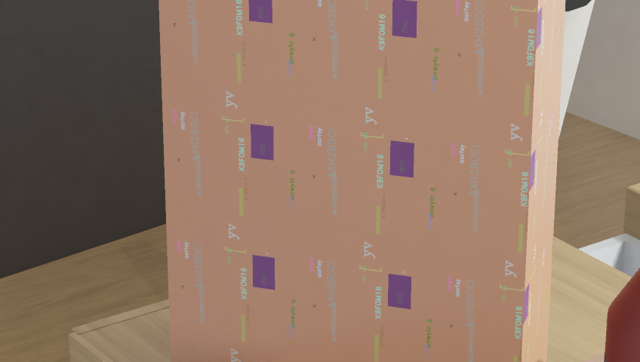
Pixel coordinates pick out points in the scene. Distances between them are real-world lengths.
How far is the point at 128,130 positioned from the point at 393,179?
11.437 feet

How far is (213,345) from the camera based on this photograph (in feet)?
2.964

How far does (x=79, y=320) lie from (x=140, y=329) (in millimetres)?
3085

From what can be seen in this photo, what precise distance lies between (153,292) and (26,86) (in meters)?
0.506

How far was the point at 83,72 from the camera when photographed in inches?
164.11

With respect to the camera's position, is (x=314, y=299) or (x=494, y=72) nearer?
(x=494, y=72)

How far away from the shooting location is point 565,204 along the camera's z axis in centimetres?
455.0

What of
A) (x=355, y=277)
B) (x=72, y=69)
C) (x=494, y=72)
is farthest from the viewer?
(x=72, y=69)

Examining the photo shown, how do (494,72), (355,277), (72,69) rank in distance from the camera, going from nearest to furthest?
(494,72)
(355,277)
(72,69)

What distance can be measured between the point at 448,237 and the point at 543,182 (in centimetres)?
4.9

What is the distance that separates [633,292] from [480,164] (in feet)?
0.418

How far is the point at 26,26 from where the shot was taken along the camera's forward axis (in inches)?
158.96

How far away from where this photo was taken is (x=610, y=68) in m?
4.932

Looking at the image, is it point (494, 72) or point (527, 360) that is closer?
point (494, 72)

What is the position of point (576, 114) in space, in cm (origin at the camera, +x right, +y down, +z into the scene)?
(66.2, -17.2, 506.4)

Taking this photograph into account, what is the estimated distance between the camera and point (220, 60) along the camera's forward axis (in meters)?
0.846

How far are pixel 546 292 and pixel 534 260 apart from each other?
0.044m

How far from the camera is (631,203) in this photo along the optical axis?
115.2cm

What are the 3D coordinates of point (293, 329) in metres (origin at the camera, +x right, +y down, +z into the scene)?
(-0.012, 0.067, 0.887)

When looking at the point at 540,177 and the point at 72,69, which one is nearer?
the point at 540,177

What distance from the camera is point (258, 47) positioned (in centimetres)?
83.8

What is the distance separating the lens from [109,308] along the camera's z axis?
13.332 ft

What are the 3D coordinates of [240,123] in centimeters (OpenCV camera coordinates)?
(-3.5, -2.5, 85.5)
